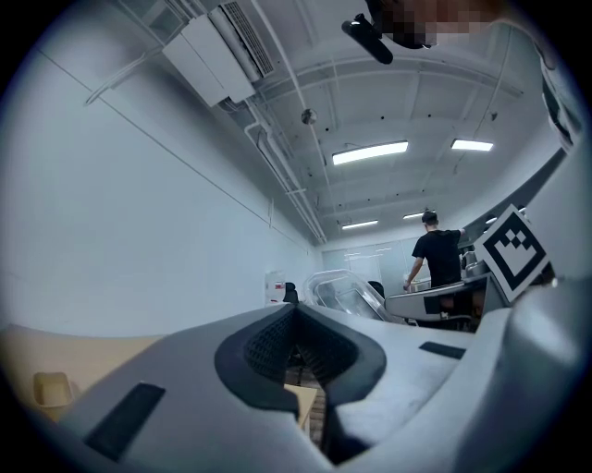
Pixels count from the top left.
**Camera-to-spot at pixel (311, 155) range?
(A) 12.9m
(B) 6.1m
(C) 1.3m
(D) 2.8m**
(D)

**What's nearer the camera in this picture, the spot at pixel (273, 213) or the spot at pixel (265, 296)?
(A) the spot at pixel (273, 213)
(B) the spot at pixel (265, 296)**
(B)

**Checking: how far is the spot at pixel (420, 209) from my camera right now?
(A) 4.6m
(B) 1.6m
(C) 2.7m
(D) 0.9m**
(A)

